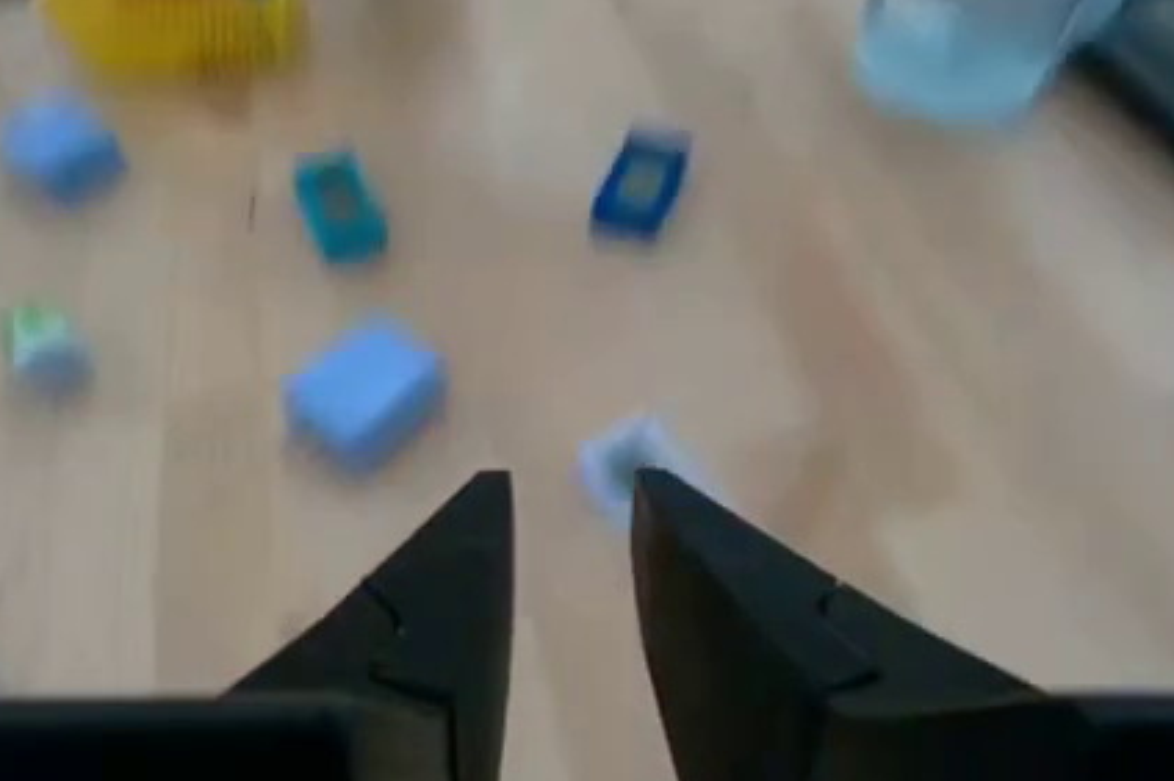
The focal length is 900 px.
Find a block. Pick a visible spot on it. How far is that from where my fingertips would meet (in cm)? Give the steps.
Where the fingertips would meet: pixel (585, 512), depth: about 10.9 cm
Block: pixel (364, 394), depth: about 36.9 cm
Forward = object depth - fingertip depth = 36.9 - 10.9 = 26.0 cm
Right of the fingertips: about -6.6 cm
Down from the fingertips: about -0.4 cm
Total distance = sqrt(forward^2 + right^2 + down^2) = sqrt(26.0^2 + (-6.6)^2 + (-0.4)^2) = 26.8 cm
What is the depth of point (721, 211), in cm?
46.5
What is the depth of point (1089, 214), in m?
0.452
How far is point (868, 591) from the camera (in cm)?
33.6
